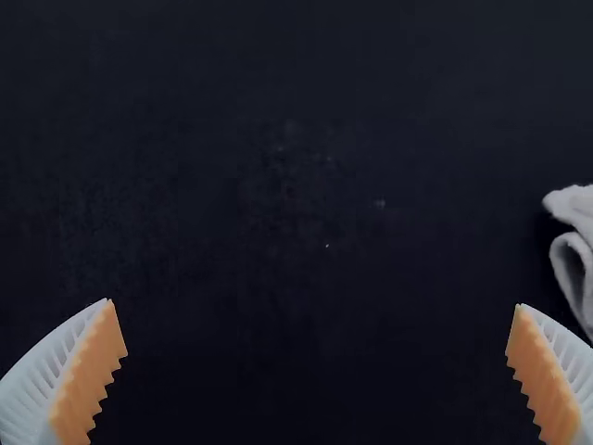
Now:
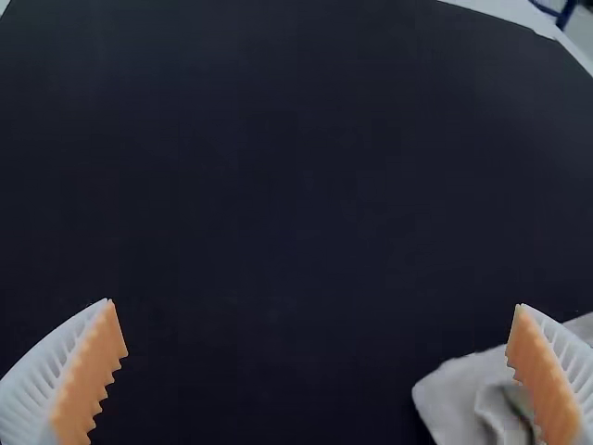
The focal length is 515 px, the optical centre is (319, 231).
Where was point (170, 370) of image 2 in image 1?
[206, 220]
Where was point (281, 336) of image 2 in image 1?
[340, 164]
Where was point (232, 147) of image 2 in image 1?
out of view
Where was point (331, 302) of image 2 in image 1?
[394, 123]
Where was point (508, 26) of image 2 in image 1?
out of view
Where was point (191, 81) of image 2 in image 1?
out of view
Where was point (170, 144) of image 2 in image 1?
out of view
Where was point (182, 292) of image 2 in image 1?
[214, 124]
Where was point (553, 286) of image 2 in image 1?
out of view
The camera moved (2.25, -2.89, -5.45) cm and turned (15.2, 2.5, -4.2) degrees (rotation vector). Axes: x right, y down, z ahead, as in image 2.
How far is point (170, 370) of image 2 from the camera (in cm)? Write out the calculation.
Match in image 1: (206, 220)
Lens distortion: too large to triangulate
Estimated depth ≈ 27.1 cm
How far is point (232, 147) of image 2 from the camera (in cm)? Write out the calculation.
Match in image 1: out of view, so can't triangulate
Estimated depth ≈ 39.9 cm
